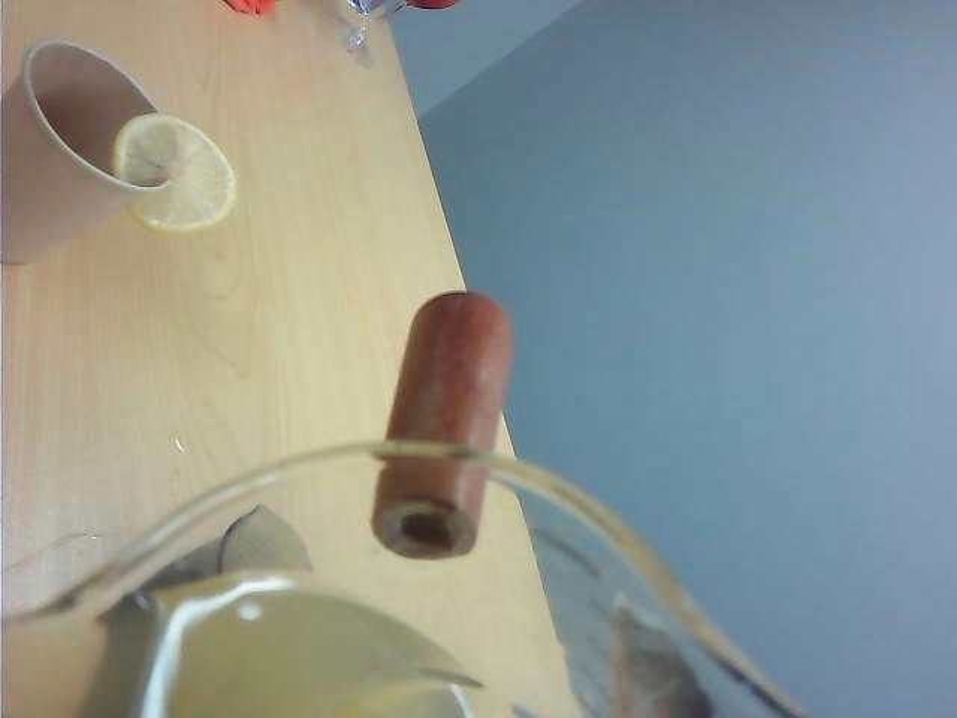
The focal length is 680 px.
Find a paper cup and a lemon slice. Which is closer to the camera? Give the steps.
Paper cup: pixel (60, 150), depth ≈ 28.0 cm
Lemon slice: pixel (177, 171), depth ≈ 33.0 cm
Depths: 28.0 < 33.0
Closer: paper cup
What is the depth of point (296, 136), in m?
0.650
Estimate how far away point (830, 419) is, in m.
1.486
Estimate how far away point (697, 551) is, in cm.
156.4
